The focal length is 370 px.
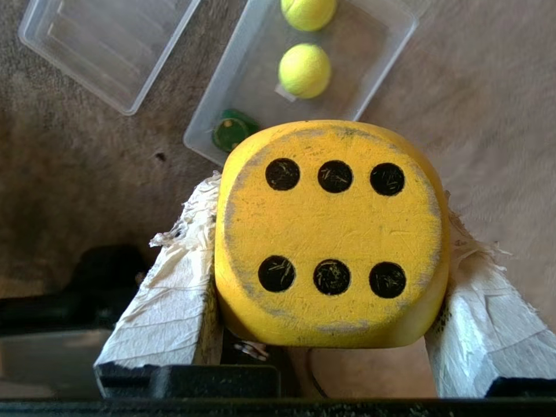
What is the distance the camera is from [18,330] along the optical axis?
0.39 meters

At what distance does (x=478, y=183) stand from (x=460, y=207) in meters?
0.04

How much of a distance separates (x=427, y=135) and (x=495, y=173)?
0.400ft

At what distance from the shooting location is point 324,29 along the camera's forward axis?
494mm

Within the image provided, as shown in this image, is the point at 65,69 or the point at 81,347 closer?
the point at 81,347

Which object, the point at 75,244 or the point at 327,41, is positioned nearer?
the point at 327,41

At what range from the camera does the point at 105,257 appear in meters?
0.56

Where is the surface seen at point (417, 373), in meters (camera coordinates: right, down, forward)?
(0.267, 0.315, 0.699)

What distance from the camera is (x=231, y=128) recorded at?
0.50 meters

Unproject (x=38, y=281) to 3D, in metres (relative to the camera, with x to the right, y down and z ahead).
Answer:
(-0.438, 0.134, 0.682)

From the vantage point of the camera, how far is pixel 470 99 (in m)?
0.52

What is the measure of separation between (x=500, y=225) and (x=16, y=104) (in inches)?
30.42

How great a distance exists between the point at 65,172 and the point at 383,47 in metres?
0.52

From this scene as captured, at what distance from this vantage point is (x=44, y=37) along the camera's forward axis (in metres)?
0.53

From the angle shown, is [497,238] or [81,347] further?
[497,238]

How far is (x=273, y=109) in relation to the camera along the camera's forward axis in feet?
1.77

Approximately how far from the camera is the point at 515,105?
1.682 ft
